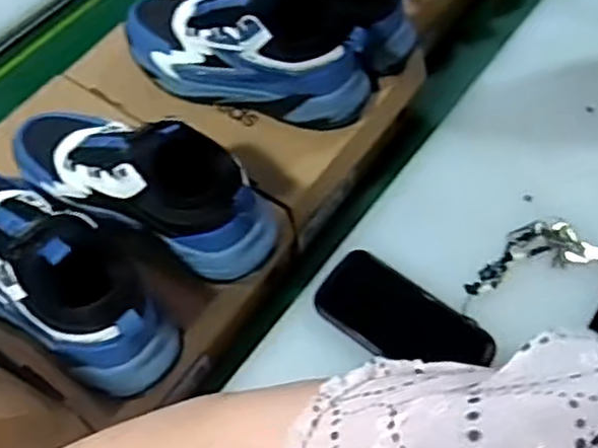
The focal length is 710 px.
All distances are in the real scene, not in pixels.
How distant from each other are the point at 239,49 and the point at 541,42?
1.439ft

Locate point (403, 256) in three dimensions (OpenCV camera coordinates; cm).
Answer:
(10.4, 3.2, 71.7)

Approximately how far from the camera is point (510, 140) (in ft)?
2.671

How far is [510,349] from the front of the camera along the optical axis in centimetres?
66.8

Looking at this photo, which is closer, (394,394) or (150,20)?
(394,394)

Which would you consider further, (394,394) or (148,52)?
(148,52)

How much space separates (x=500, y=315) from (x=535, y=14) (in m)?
0.456

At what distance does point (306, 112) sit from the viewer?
27.84 inches

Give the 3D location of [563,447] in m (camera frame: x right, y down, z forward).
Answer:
(0.071, 0.060, 0.199)

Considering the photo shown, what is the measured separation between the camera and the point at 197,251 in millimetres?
615

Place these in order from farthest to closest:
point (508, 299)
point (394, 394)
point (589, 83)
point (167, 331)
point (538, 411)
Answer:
point (589, 83) > point (508, 299) > point (167, 331) > point (394, 394) > point (538, 411)

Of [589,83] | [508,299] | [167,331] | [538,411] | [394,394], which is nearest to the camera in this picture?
[538,411]

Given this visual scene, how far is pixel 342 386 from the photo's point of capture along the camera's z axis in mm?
302

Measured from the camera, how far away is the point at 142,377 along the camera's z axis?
56.9 centimetres

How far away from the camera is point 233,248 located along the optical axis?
0.613 metres

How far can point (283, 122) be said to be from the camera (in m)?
0.725

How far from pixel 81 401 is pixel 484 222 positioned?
0.426 meters

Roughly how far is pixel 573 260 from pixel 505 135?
17.1 centimetres

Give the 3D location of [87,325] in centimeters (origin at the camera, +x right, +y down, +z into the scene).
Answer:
(-14.8, 7.1, 51.1)

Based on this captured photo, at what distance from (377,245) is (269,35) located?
0.775 ft

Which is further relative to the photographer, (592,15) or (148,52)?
(592,15)

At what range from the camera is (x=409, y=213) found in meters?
0.744

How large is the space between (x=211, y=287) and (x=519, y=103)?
44.1 cm
